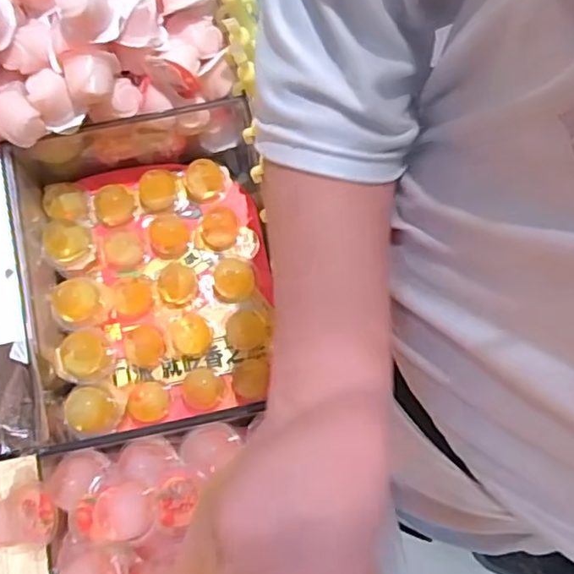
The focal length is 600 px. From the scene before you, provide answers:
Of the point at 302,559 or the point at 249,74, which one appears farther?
the point at 249,74

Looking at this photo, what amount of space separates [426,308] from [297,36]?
0.15 metres

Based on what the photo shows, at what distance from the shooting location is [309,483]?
290 mm

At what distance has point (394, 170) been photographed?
12.61 inches

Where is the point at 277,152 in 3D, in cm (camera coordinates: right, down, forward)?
(-0.5, -7.0, 31.4)

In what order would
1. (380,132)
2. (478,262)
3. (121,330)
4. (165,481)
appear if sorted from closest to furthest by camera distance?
(478,262), (380,132), (165,481), (121,330)

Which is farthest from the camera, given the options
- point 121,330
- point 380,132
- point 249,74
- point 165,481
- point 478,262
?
point 121,330

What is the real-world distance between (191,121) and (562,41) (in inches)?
18.37

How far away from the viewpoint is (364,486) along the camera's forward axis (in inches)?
11.51

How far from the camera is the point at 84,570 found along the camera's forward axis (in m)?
0.46

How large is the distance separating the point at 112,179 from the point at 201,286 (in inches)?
6.33

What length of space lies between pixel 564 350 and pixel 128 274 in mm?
506

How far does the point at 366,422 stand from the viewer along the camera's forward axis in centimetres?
29.6

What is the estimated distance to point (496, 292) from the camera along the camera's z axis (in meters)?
0.27

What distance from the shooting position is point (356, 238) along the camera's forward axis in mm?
302

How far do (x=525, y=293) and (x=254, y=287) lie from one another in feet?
1.40

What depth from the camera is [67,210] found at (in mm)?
651

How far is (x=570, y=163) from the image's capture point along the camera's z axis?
218mm

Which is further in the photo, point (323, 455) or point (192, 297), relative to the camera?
point (192, 297)

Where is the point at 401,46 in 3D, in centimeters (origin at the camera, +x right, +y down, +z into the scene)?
(5.6, -11.9, 29.9)

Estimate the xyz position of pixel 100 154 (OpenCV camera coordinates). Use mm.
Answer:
(-202, -144, 654)
